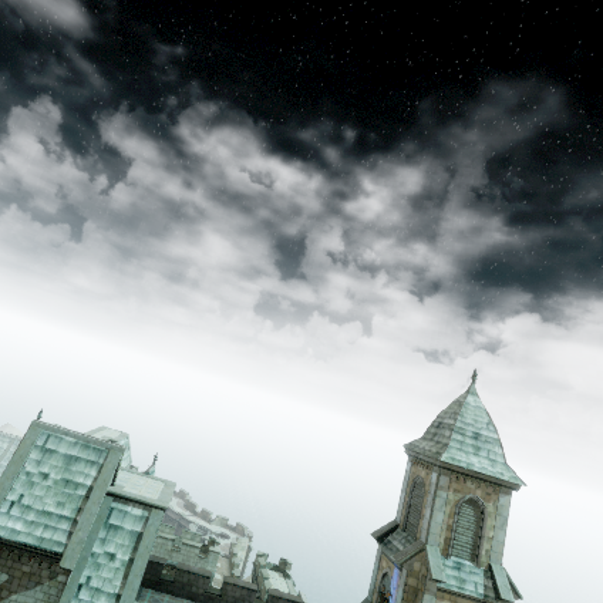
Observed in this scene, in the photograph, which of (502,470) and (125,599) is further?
(502,470)

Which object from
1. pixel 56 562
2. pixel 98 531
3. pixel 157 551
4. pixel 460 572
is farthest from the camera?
pixel 157 551

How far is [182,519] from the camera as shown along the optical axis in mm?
76556

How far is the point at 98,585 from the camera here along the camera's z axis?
2469cm

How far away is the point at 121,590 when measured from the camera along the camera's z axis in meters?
24.8

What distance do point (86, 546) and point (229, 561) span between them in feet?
151

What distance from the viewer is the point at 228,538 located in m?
74.7

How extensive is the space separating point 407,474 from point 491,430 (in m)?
6.68

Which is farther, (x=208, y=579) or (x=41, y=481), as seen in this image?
(x=208, y=579)

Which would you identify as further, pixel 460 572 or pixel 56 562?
pixel 460 572

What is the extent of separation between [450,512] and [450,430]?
4.88 meters

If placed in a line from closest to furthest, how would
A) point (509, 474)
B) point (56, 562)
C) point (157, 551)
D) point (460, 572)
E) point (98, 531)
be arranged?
point (56, 562) < point (98, 531) < point (460, 572) < point (509, 474) < point (157, 551)

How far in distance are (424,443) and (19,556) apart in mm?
25089

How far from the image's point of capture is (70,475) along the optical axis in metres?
25.7

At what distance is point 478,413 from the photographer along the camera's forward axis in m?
32.1

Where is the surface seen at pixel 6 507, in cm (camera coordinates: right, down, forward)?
(-1561, 1084, 2404)

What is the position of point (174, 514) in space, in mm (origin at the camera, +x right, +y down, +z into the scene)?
(-21562, 35635, 77956)

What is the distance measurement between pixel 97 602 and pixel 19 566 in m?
4.40

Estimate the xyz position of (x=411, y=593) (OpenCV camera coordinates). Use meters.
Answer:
(6.32, 17.00, 28.10)

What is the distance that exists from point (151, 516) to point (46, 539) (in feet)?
17.9

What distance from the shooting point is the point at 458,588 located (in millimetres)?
27663

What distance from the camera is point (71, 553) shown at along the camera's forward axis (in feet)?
77.7

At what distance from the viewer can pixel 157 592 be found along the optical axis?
30475 mm
